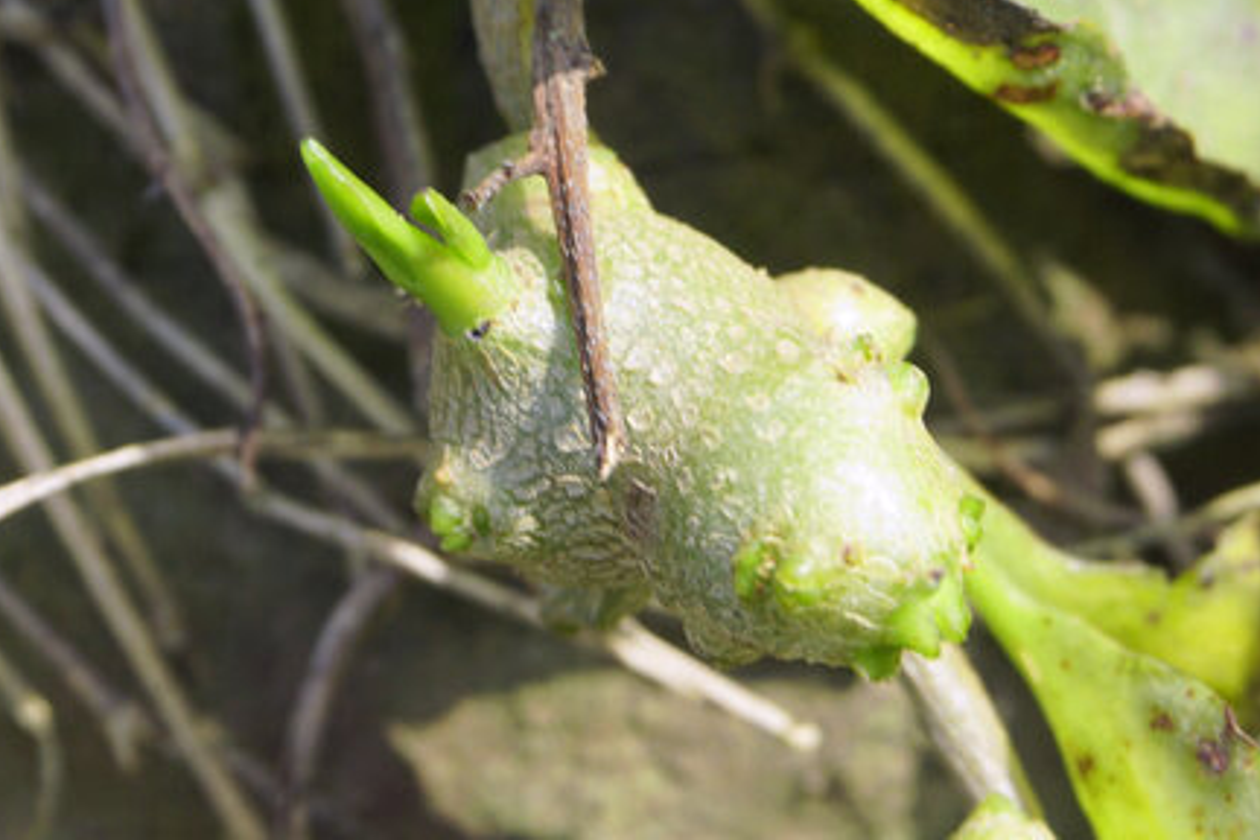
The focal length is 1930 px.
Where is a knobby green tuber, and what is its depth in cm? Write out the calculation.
Location: (707, 427)
Opposite edges: (304, 158), (969, 619)
Span in pixels = sqrt((969 - 304)^2 + (619 - 158)^2) = 809 px
Physical span: about 6.2 cm
Distance from the camera = focal length * physical span / span in pixels = 1930 * 6.2 / 809 = 14.8 cm
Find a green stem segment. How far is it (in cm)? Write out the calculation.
Location: (415, 249)
Opposite edges: (301, 150), (500, 310)
Span in pixels = sqrt((500 - 301)^2 + (310 - 150)^2) = 255 px
Physical span: about 1.9 cm
Distance from the camera = focal length * physical span / span in pixels = 1930 * 1.9 / 255 = 14.4 cm
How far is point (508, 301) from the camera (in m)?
0.150
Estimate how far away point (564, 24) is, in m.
0.168
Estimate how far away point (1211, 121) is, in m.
0.210
